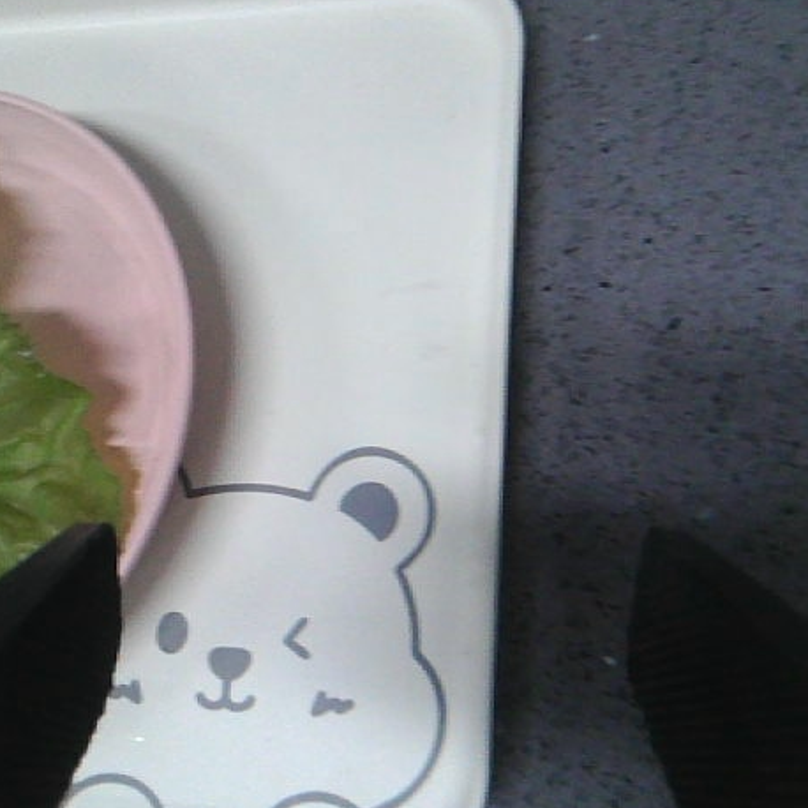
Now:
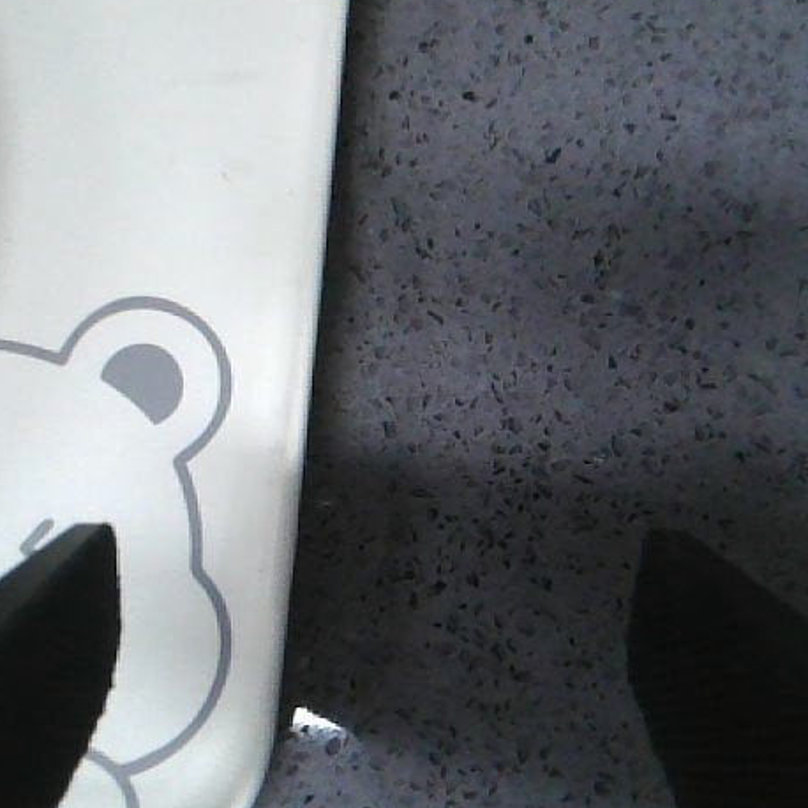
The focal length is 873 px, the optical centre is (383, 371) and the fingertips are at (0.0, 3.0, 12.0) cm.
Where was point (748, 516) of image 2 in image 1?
out of view
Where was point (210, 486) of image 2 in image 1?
[423, 587]
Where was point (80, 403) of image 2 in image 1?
[323, 529]
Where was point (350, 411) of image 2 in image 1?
[527, 526]
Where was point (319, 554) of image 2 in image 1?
[509, 640]
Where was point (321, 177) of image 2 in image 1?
[500, 352]
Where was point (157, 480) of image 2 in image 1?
[382, 585]
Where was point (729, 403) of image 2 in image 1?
out of view
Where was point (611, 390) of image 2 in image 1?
[737, 500]
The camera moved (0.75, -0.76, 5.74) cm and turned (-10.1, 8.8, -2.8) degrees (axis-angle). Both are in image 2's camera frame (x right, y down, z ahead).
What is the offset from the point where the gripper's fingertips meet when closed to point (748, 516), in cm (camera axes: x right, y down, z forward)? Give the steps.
Match in image 1: out of view, so can't triangulate
Depth ≈ 16.3 cm
Right of the camera = (x - centre x) * depth / focal length = (748 - 383) * 16.3 / 873 = 6.8 cm
Down from the camera = (y - centre y) * depth / focal length = (516 - 371) * 16.3 / 873 = 2.7 cm
Offset = (right, down, depth) - fingertips = (6.8, 2.7, 16.3) - (0.0, 3.0, 12.0) = (6.8, -0.3, 4.3) cm
Is that point where the fingertips would close? no
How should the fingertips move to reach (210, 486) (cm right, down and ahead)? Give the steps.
Match in image 1: (423, 587)
Lens distortion: small
With the camera's turn undone = (423, 587) rotated by (10.1, -8.8, 2.8) degrees = (282, 428)
Shift in x = 282 - 210 = 72 px
Pixels from centre = 282 - 383 = -101 px
Depth = (focal length * move right - pixels from centre * move ahead) / shift = (873 * 0.75 - (-101) * 5.74) / 72 = (654.75 - (-579.74)) / 72 = 1234.49 / 72 = 17.1 cm
Right of the camera = (x - centre x) * depth / focal length = (210 - 383) * 17.1 / 873 = -3.4 cm
Down from the camera = (y - centre y) * depth / focal length = (486 - 371) * 17.1 / 873 = 2.3 cm
Offset = (right, down, depth) - fingertips = (-3.4, 2.3, 17.1) - (0.0, 3.0, 12.0) = (-3.4, -0.7, 5.1) cm
Is that point where the fingertips would close? no
